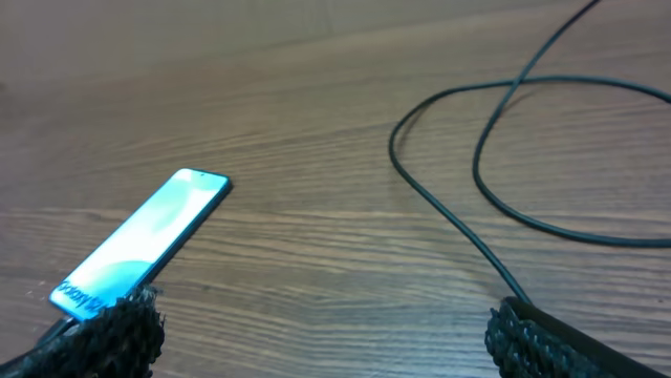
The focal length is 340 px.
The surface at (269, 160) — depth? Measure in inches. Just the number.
13.5
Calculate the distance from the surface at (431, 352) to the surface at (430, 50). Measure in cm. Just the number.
36.8
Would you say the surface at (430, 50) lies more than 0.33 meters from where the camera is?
Yes
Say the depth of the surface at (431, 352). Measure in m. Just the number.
0.183
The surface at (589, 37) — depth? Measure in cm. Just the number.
36.9
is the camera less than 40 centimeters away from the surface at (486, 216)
Yes
